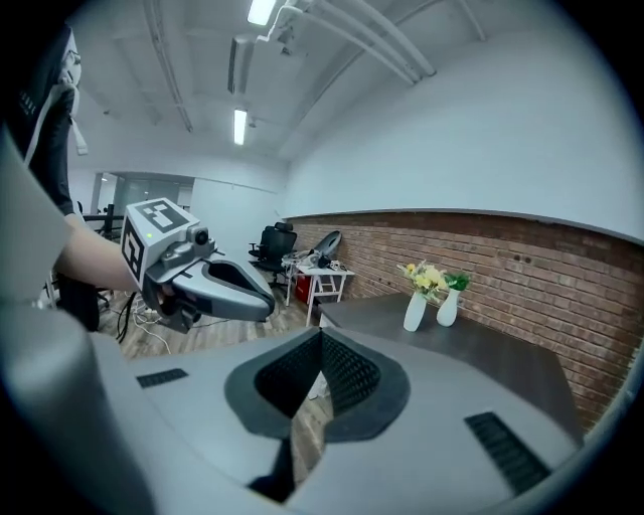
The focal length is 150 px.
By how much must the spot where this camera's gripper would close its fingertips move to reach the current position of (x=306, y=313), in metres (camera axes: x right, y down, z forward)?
(-0.223, 0.793, 1.979)

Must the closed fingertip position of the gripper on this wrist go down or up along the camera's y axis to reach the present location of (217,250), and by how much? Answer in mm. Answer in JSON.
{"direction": "up", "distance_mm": 58}

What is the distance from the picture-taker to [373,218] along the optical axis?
1.55m

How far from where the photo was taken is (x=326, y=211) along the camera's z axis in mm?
2137

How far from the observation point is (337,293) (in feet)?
5.50

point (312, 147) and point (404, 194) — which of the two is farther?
point (312, 147)

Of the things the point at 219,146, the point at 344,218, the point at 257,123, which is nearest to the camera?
the point at 344,218

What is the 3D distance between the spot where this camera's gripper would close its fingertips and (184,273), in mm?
160

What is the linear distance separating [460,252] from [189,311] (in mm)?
1296

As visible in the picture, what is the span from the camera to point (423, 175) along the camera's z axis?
94.9 cm

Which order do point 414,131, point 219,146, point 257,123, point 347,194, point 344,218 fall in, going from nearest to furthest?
point 414,131
point 347,194
point 344,218
point 257,123
point 219,146

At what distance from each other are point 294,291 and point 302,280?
0.34 meters

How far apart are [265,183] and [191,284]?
4.50 meters

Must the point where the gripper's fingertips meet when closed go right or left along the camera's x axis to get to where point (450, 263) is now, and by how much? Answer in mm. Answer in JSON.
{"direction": "right", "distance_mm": 904}

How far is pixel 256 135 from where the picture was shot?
2766 mm

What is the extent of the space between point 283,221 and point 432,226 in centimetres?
383.5

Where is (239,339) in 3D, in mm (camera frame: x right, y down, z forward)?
(-830, 858, 1303)

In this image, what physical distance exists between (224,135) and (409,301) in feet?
16.56

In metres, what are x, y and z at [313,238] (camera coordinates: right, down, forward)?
(-0.164, -0.280, 2.726)

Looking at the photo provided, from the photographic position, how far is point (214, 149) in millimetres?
3035

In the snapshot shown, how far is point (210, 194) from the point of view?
327.5 cm

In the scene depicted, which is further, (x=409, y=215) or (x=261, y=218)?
(x=261, y=218)

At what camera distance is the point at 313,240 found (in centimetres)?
271.7

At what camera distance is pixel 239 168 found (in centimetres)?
349.2

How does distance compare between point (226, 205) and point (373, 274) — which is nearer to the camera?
point (373, 274)

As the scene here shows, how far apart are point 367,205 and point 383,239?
1.244 ft

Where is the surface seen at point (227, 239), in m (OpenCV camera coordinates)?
(-2.510, -0.384, 3.646)
